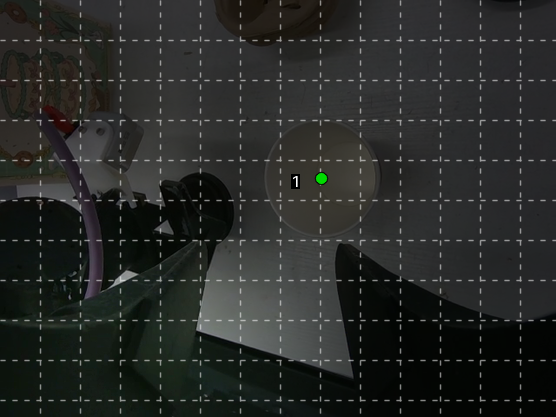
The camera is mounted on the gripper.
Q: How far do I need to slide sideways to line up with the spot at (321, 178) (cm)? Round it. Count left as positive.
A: -5
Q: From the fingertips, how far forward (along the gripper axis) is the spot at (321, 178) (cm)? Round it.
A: 16
